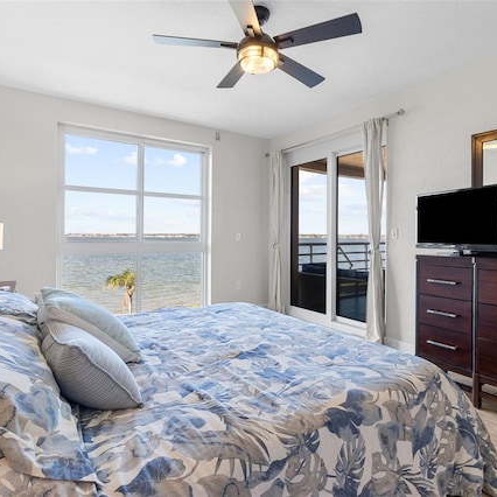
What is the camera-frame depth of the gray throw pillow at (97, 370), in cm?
110.9
